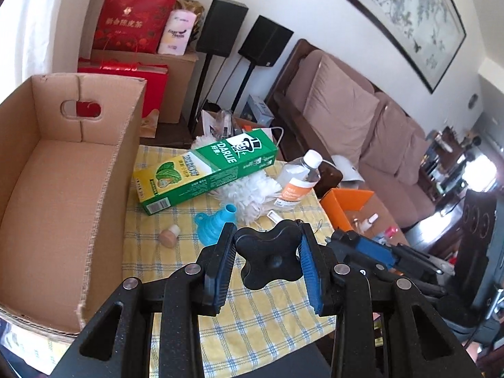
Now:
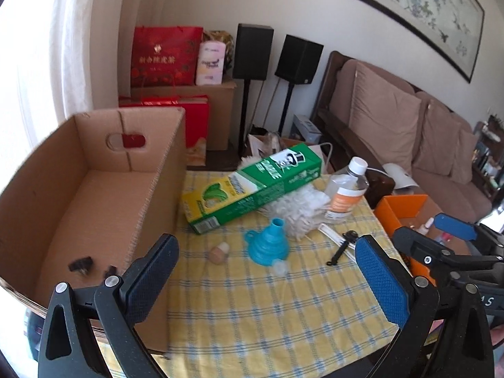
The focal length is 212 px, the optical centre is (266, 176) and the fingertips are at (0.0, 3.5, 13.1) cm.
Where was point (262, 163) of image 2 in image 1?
[218, 145]
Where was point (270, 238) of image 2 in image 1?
[222, 223]
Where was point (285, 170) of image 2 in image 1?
[241, 154]
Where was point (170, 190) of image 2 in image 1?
[124, 167]
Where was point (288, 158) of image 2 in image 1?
[244, 143]
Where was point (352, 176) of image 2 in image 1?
[305, 168]
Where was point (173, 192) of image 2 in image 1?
[127, 169]
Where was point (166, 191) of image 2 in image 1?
[122, 171]
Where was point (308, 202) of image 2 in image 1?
[260, 189]
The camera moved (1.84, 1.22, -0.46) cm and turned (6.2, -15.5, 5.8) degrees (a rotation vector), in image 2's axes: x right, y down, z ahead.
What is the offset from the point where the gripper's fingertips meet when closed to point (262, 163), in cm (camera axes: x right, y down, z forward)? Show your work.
Same point in image 1: (218, 145)
Lens distortion: too large to triangulate
Depth: about 35.1 cm
Right of the camera = (x - centre x) * depth / focal length = (262 - 266) * 35.1 / 212 = -0.7 cm
Down from the camera = (y - centre y) * depth / focal length = (163 - 176) * 35.1 / 212 = -2.2 cm
Offset = (right, down, depth) - fingertips = (-0.7, -2.2, 35.1) - (0.0, 3.5, 13.1) = (-0.7, -5.7, 22.0) cm
Between the fingers? no
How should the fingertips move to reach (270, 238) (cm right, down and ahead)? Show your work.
Same point in image 1: (222, 223)
Lens distortion: too large to triangulate
Depth: about 28.1 cm
Right of the camera: about 0.6 cm
Down from the camera: about 8.5 cm
Offset = (right, down, depth) - fingertips = (0.6, 8.5, 28.1) - (0.0, 3.5, 13.1) = (0.6, 5.0, 15.0) cm
Between the fingers? no
